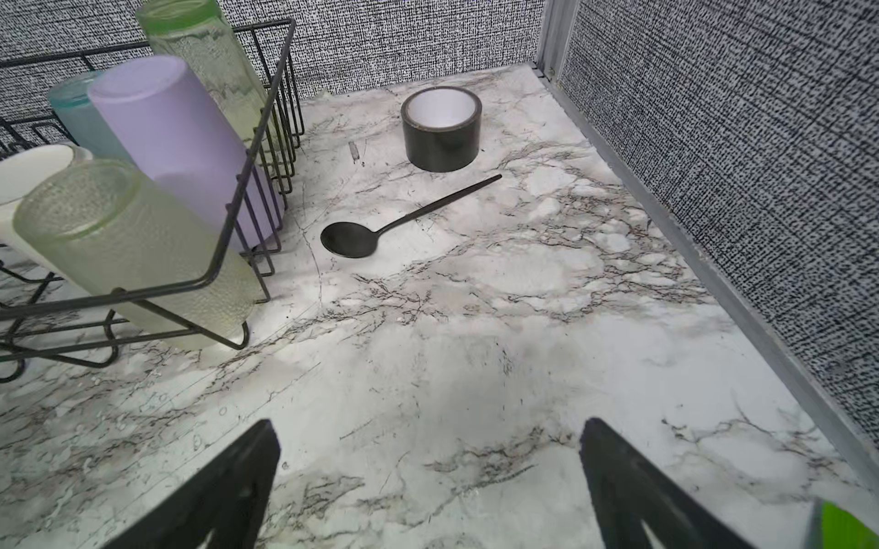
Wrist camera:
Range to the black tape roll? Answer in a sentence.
It's 34.2 centimetres away.
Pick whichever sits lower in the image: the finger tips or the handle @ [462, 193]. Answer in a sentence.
The finger tips are lower in the image.
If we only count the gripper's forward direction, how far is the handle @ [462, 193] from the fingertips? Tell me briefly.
Estimated 27.2 centimetres.
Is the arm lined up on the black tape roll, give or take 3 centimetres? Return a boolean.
False
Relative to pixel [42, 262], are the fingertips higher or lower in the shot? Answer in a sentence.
The fingertips are lower in the shot.
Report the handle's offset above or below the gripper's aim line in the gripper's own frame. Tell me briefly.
0.5 centimetres up relative to the gripper axis.
